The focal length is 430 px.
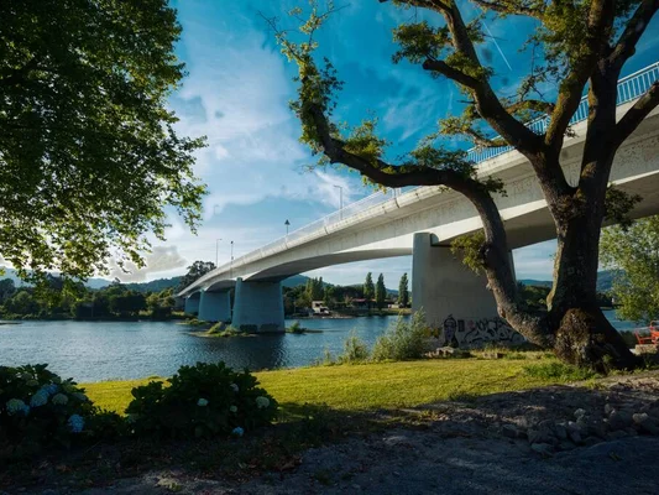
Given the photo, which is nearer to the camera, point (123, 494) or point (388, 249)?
point (123, 494)

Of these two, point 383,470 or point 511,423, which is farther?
point 511,423

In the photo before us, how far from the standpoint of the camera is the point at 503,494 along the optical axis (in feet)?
11.9

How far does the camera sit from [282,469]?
13.2 feet

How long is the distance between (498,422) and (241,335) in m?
50.8

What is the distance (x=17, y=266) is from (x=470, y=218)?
60.4 ft

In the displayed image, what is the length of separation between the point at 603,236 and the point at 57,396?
99.3 ft

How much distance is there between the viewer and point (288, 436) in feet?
15.9

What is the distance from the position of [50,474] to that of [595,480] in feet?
16.3

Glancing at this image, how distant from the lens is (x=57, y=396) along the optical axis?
4.76 meters

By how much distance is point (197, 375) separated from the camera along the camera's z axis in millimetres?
5037

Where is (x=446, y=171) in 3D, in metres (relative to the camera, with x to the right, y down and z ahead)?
(2.88, -1.87, 10.79)

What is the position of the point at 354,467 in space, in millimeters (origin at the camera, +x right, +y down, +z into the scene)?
(233, 2088, 4144)

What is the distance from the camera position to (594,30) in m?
9.92

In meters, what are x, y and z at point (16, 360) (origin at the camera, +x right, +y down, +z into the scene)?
(-22.60, 8.18, 30.59)

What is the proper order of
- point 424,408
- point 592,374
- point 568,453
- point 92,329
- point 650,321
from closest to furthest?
point 568,453
point 424,408
point 592,374
point 650,321
point 92,329

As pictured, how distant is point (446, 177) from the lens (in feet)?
35.4

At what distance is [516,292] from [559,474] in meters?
6.74

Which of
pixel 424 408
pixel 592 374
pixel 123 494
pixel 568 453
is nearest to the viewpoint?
pixel 123 494

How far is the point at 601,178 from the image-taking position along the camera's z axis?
384 inches

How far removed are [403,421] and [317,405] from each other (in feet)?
6.78

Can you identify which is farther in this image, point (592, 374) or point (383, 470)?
point (592, 374)

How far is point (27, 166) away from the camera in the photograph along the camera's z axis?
6.97 meters
